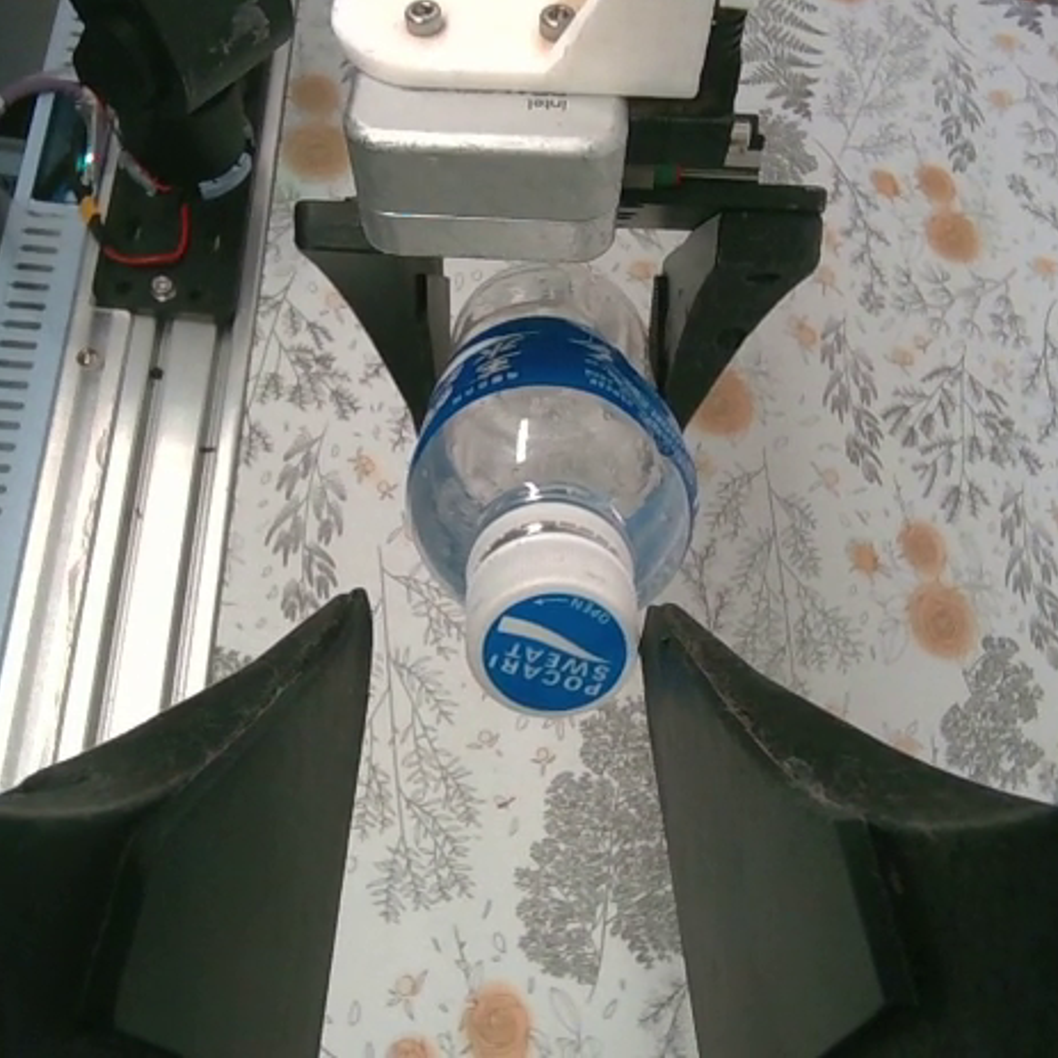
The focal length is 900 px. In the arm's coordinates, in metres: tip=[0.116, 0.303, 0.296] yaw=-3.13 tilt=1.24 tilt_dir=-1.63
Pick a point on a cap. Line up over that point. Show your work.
Cap: pixel (554, 636)
Spot straight below the gripper: (505, 621)
Gap right in the picture ≈ 0.008 m
Gap up in the picture ≈ -0.003 m
Picture right, in the arm's axes = (cos(yaw), sin(yaw)) = (cos(-3.13), sin(-3.13)) = (-1.000, -0.012)
Picture up, in the arm's axes = (-sin(yaw), cos(yaw)) = (0.012, -1.000)
Move = gap right × picture right + gap up × picture up = 0.008 × (-1.000, -0.012) + (-0.003) × (0.012, -1.000) = (-0.008, 0.003) m
New position = tip + move = (0.116, 0.303) + (-0.008, 0.003) = (0.108, 0.306) m
Length of the move = √((-0.008)² + 0.003²) = 0.009 m
Lined up already (within 0.02 m)? 0.009 < 0.02, so yes
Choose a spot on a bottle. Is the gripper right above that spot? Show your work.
Bottle: pixel (554, 428)
Spot straight below the gripper: (505, 621)
Gap right in the picture ≈ 0.011 m
Gap up in the picture ≈ 0.041 m
Picture right, in the arm's axes = (cos(yaw), sin(yaw)) = (cos(-3.13), sin(-3.13)) = (-1.000, -0.012)
Picture up, in the arm's axes = (-sin(yaw), cos(yaw)) = (0.012, -1.000)
Move = gap right × picture right + gap up × picture up = 0.011 × (-1.000, -0.012) + 0.041 × (0.012, -1.000) = (-0.011, -0.041) m
New position = tip + move = (0.116, 0.303) + (-0.011, -0.041) = (0.105, 0.262) m
Length of the move = √((-0.011)² + (-0.041)²) = 0.042 m
Lined up (within 0.02 m)? 0.042 ≥ 0.02, so no
